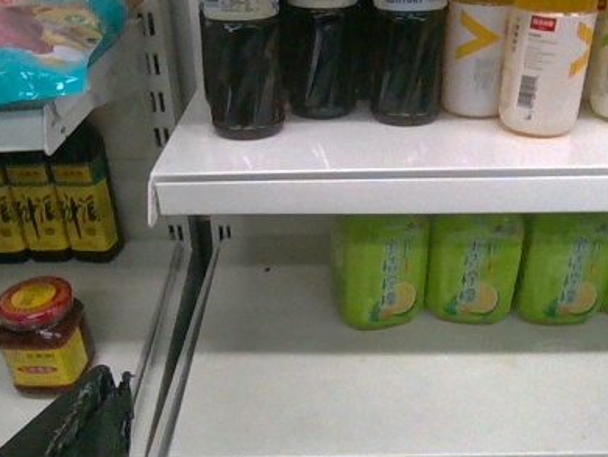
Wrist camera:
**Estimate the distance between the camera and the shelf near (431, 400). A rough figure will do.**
0.64 metres.

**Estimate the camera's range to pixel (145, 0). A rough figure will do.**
0.77 metres.

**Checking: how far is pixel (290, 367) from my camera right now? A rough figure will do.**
0.69 metres.

